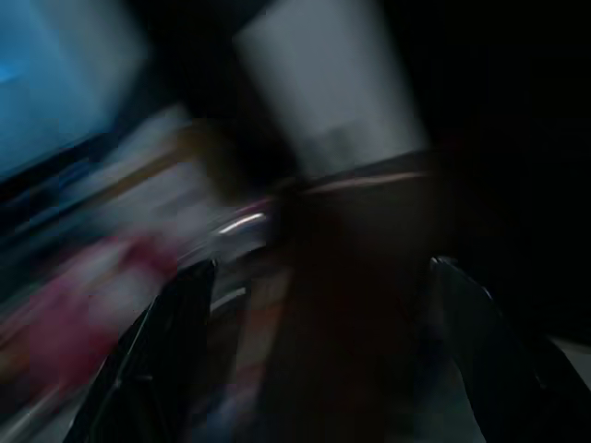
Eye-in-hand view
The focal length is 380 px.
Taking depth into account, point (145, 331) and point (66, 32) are 102.7 cm apart.
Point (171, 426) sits 7.2 cm from the camera.
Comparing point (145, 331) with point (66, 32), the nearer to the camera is point (145, 331).
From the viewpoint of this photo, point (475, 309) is 8.9 cm away.
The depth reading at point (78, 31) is 85.9 cm.
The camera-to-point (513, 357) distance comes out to 7.4 cm.
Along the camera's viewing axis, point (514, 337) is 7.4 cm out.
